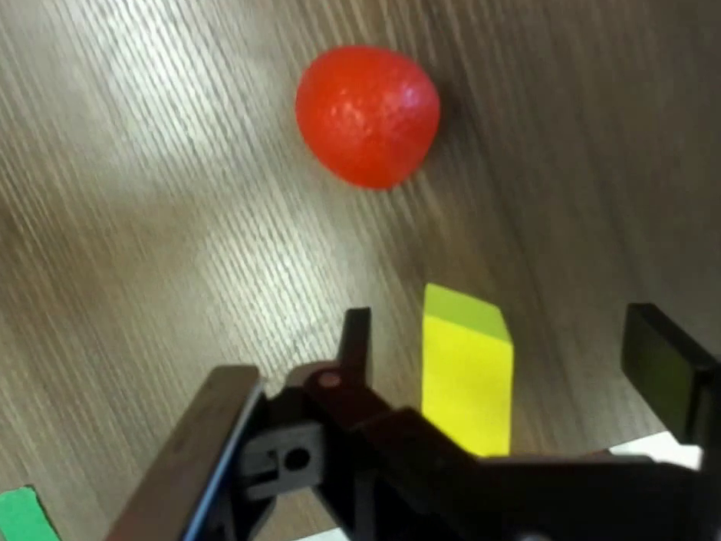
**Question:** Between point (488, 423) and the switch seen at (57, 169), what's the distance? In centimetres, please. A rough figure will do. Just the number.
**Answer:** No switch in this image

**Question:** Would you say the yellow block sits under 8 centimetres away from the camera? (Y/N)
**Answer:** N

